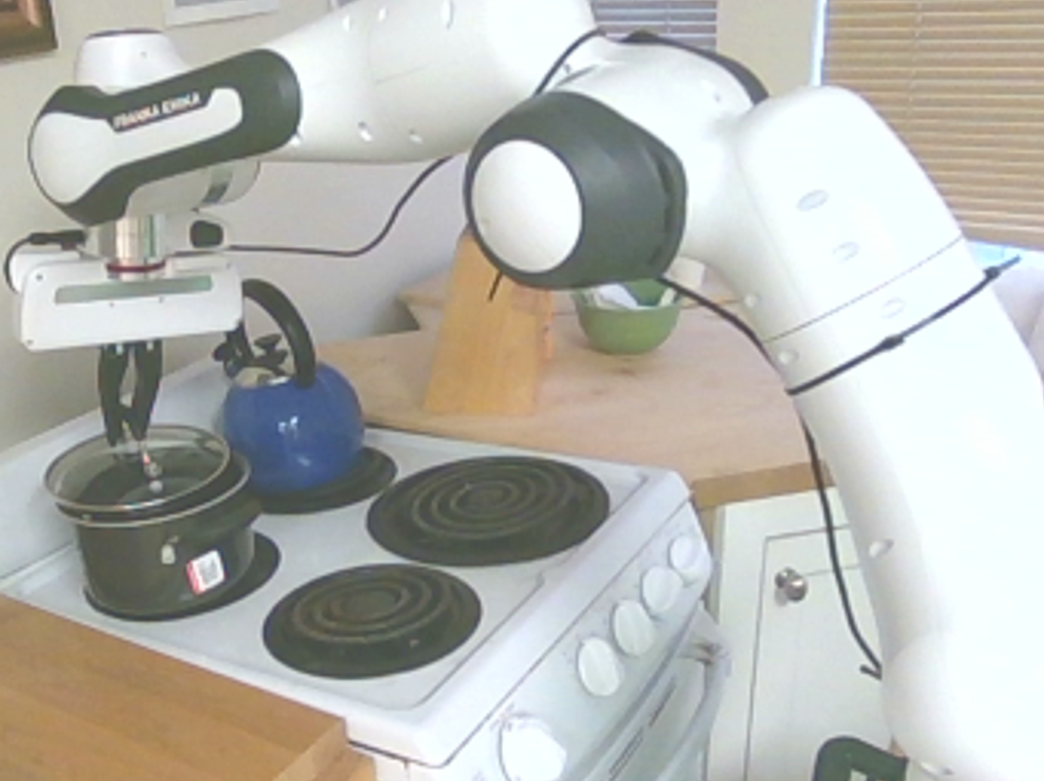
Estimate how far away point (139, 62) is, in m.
0.946
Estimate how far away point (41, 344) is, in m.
1.023
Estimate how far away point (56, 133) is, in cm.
85.5
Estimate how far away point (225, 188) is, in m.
0.937
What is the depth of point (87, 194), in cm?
86.0
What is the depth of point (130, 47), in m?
0.946
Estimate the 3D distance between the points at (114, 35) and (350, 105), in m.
0.293
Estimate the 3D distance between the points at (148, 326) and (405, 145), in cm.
37.5
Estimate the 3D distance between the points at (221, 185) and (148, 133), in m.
0.123
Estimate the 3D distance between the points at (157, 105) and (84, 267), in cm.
24.5
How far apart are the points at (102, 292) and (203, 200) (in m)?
0.150
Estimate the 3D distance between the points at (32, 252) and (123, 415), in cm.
16.5
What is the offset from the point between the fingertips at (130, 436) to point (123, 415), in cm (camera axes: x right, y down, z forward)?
-0.1, -1.8, -2.3
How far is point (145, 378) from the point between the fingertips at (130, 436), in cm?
6.0
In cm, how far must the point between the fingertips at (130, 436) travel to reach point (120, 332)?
10.7
